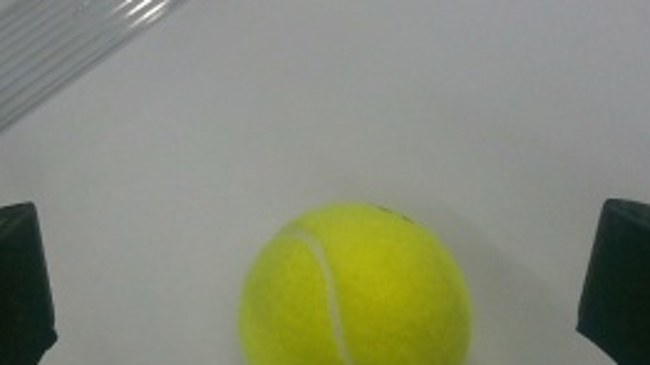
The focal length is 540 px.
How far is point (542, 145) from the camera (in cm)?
20.8
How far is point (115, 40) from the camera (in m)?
0.297
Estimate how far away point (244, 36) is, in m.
0.277
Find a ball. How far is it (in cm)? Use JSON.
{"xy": [356, 304], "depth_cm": 12.8}
